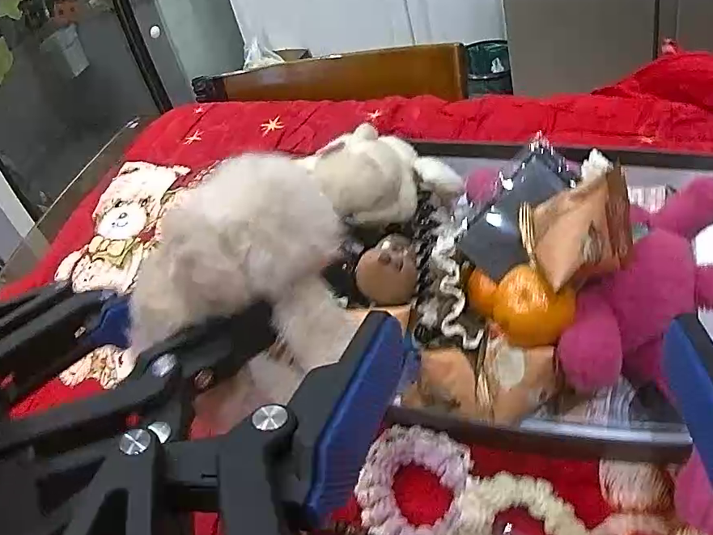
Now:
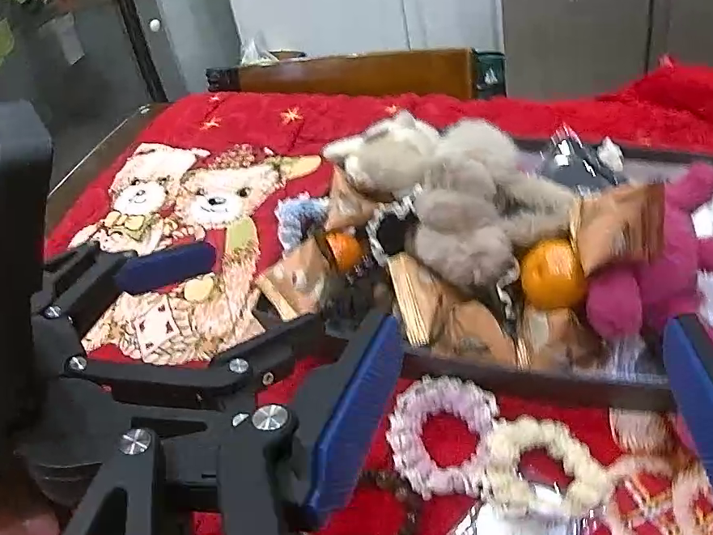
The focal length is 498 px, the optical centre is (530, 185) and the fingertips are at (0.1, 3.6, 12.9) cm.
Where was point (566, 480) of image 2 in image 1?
out of view
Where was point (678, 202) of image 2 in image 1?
[678, 220]
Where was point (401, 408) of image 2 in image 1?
[371, 458]
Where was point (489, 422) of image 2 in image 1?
[462, 478]
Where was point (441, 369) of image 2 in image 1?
[412, 419]
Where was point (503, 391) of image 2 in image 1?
[479, 444]
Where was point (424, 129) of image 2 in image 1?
[388, 140]
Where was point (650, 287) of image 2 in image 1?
[634, 325]
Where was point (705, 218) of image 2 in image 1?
out of view
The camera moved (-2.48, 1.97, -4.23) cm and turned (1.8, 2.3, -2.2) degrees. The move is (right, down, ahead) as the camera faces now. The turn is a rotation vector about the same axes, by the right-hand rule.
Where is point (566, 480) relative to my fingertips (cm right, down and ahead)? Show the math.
In image 1: out of view, so can't triangulate
Depth ≈ 23.1 cm
Right of the camera ≈ 1.9 cm
Down from the camera ≈ 15.7 cm
Offset = (right, down, depth) − fingertips = (1.9, 15.7, 23.1) − (0.1, 3.6, 12.9) = (1.8, 12.1, 10.2) cm
Between the fingers? no
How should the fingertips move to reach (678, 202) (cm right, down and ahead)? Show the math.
In image 1: (678, 220)
Lens distortion: small
With the camera's turn undone = (678, 220) rotated by (-1.8, -2.3, 2.2) degrees = (655, 241)
Parallax in y = 241 − 202 = 39 px
Pixels from centre = 241 − 185 = 56 px
Depth = (focal length × move down − pixels from centre × move ahead) ÷ parallax = (498 × 1.97 − 56 × (-4.23)) ÷ 39 = (981.06 − (-236.88)) ÷ 39 = 1217.94 ÷ 39 = 31.2 cm
Right of the camera ≈ 9.6 cm
Down from the camera ≈ 1.1 cm
Offset = (right, down, depth) − fingertips = (9.6, 1.1, 31.2) − (0.1, 3.6, 12.9) = (9.5, -2.5, 18.3) cm
Between the fingers? no
